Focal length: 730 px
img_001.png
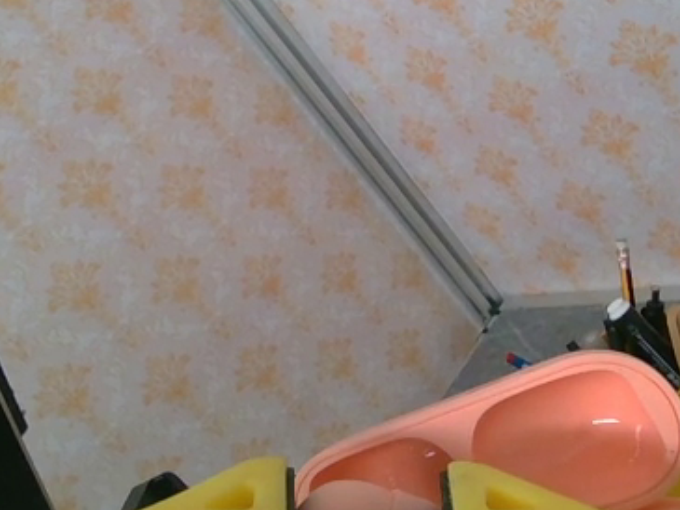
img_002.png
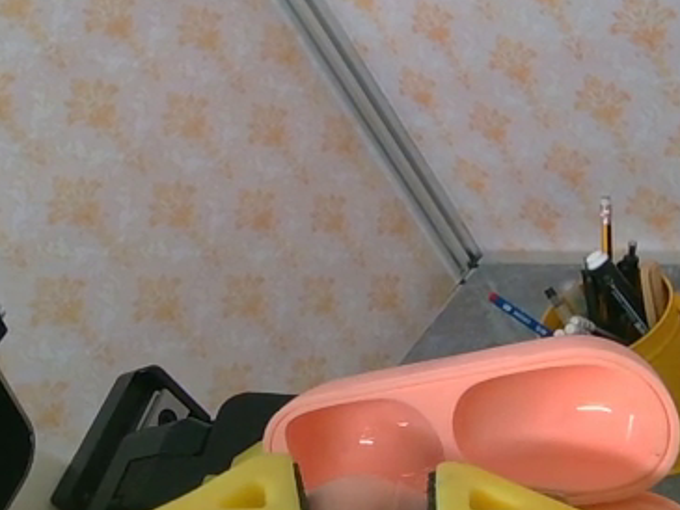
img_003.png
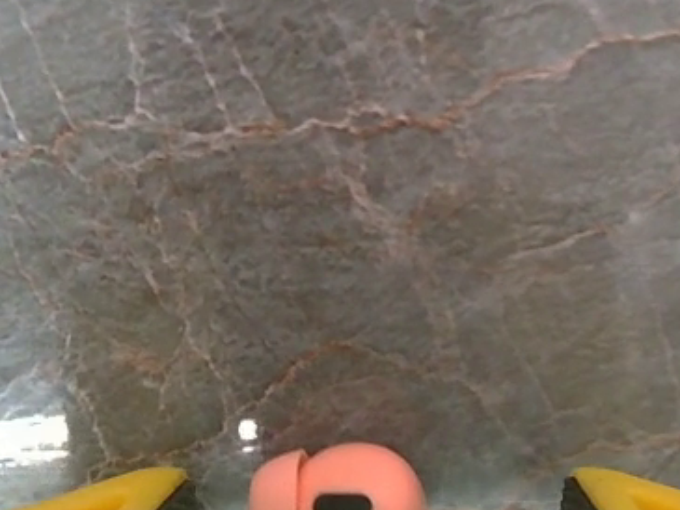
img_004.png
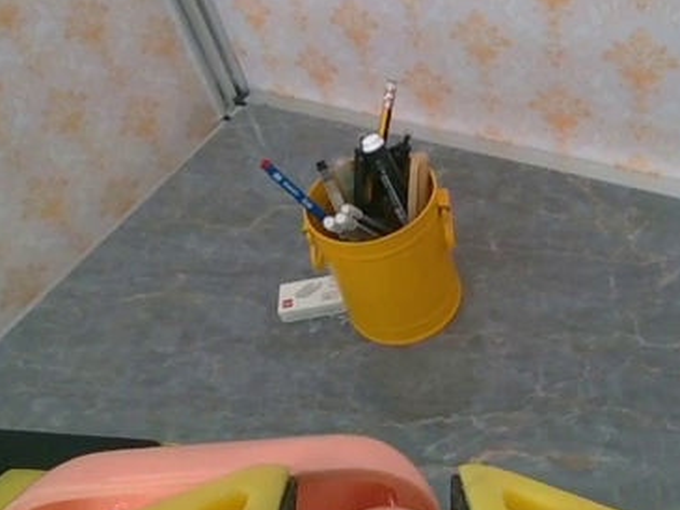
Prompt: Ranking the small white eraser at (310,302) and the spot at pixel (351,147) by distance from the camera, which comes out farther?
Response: the spot at pixel (351,147)

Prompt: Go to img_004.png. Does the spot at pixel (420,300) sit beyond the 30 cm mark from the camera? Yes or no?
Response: yes

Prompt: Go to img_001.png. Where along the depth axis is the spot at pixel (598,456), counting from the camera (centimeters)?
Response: 10.0 cm

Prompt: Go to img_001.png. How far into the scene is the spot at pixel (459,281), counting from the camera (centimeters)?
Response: 88.7 cm

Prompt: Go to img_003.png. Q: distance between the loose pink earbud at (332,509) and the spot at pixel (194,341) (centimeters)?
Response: 2.6 cm

